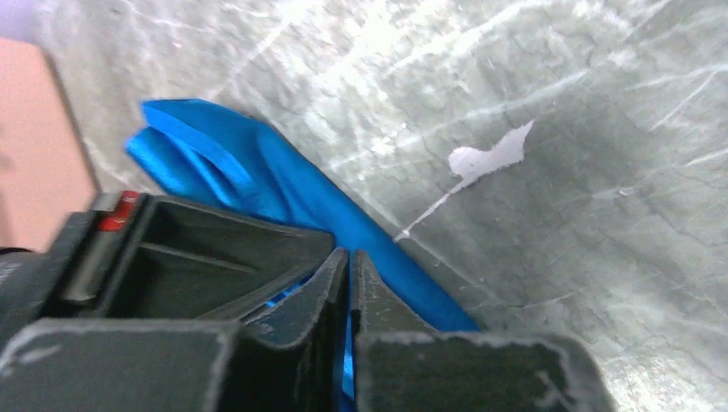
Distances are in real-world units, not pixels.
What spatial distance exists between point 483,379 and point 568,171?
4.24 inches

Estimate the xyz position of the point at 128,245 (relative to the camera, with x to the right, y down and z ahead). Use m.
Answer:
(-0.095, 0.016, 0.156)

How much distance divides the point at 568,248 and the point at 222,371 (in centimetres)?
12.1

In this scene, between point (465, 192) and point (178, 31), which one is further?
point (178, 31)

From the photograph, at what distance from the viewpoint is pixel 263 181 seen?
0.183m

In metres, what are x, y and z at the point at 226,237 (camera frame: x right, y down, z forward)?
(-0.061, 0.014, 0.173)

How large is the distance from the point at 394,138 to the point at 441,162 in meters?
0.025

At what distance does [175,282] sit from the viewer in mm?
161

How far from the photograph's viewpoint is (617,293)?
0.117m

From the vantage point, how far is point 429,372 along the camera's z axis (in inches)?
1.24

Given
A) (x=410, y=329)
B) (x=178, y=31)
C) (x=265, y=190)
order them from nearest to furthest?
(x=410, y=329)
(x=265, y=190)
(x=178, y=31)

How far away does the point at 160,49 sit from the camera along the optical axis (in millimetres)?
298

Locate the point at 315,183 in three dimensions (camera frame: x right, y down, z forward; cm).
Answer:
(-2.4, -1.1, 18.9)

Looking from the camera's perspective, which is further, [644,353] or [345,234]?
[345,234]

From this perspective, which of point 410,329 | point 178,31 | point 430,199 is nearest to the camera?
point 410,329

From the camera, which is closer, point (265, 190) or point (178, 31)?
point (265, 190)

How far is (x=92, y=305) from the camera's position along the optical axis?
141mm

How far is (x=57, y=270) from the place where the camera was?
141 millimetres

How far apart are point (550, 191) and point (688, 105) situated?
41 mm

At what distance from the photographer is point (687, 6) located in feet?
0.316

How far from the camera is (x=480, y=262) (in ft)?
0.478

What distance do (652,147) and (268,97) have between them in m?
0.179

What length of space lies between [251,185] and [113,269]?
6.4 cm
